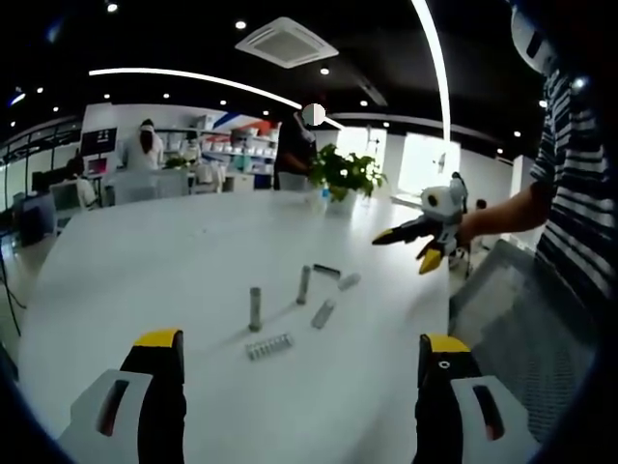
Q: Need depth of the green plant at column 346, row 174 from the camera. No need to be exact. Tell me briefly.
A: Estimated at 35 in.
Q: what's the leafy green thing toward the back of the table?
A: It's a potted plant.
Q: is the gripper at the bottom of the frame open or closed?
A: open, jaws wide apart
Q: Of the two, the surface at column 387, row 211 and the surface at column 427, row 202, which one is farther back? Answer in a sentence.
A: The surface at column 387, row 211 is farther.
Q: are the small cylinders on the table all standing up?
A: no, some upright, some lying down
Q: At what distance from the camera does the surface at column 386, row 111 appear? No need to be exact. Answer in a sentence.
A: The camera is 151 in from the surface at column 386, row 111.
